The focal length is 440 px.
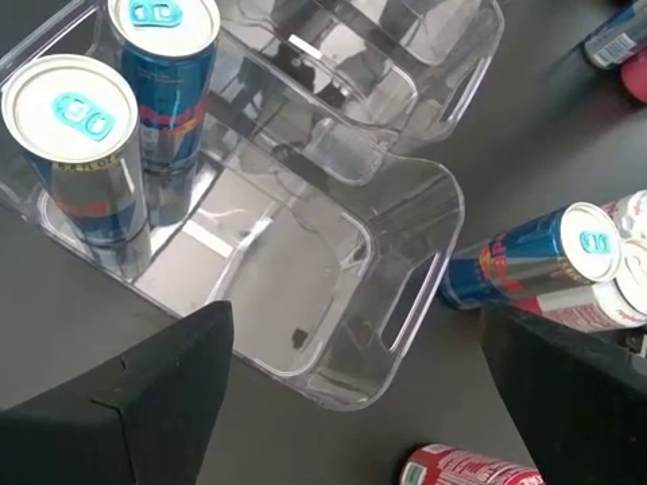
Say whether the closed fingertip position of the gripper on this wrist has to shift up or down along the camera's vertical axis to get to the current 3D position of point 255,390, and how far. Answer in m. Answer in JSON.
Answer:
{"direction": "down", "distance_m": 0.085}

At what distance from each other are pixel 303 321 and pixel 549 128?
35.8 cm

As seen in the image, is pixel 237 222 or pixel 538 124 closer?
pixel 237 222

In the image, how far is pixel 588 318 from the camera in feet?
1.007

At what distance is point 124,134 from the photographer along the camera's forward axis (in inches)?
7.31

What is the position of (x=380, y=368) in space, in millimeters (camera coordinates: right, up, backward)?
(32, -72, -249)

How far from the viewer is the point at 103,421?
0.054 m

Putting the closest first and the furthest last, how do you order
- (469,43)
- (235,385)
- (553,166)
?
(235,385)
(469,43)
(553,166)

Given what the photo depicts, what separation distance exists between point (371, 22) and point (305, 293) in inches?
11.22

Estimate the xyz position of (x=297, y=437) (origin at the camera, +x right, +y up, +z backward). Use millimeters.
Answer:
(-19, -139, -310)

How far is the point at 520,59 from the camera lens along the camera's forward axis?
0.501 metres

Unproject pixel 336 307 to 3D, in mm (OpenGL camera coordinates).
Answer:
(10, -52, -346)

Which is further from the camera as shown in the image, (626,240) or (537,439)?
(626,240)

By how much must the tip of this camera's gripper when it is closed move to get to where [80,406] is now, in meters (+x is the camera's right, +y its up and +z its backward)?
(-0.040, -0.001, 0.053)

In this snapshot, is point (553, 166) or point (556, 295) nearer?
point (556, 295)

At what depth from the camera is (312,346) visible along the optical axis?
331 millimetres

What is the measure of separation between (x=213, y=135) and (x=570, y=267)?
0.891 ft

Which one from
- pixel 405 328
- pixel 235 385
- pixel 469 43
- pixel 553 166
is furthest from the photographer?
pixel 553 166

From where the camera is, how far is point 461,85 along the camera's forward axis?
0.338m

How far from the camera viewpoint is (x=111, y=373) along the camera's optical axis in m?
0.066

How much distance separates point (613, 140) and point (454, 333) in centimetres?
33.6

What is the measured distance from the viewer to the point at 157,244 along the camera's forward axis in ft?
1.027

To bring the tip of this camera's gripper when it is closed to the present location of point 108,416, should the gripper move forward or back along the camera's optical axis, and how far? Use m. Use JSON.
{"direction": "back", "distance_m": 0.054}

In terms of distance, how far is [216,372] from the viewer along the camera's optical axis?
3.81 inches

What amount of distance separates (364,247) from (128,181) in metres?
0.206

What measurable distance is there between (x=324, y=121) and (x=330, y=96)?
10.9cm

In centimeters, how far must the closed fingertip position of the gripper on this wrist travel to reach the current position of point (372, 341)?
17.9
